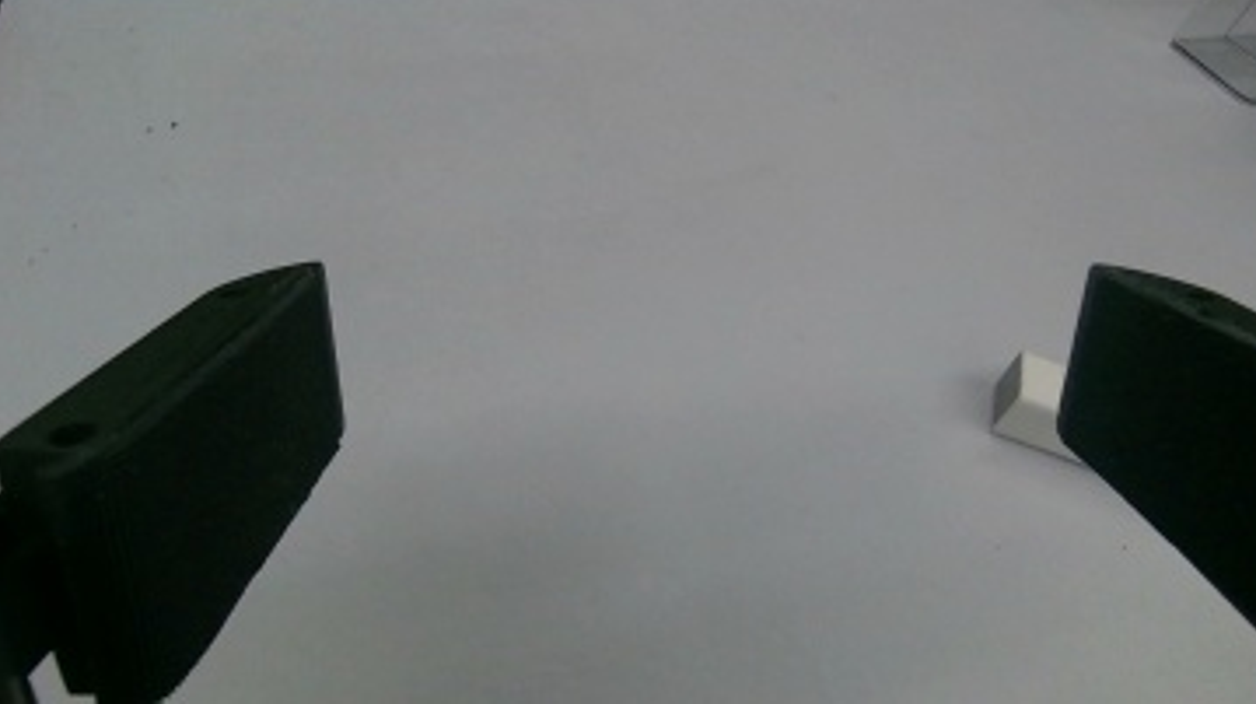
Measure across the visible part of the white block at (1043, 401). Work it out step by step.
Real size ~ 2.4 cm
Opposite edges: (1029, 442), (1056, 366)
Size in the image = sqrt((1056 - 1029)**2 + (442 - 366)**2) = 81 px
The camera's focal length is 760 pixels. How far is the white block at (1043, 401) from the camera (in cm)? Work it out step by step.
Distance = focal length * real size / size in the image = 760 * 2.4 / 81 = 22.5 cm
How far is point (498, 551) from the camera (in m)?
0.18
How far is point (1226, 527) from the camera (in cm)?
7.5
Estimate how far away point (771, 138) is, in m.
0.31
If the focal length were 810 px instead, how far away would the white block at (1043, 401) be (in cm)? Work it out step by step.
Distance = focal length * real size / size in the image = 810 * 2.4 / 81 = 24.0 cm
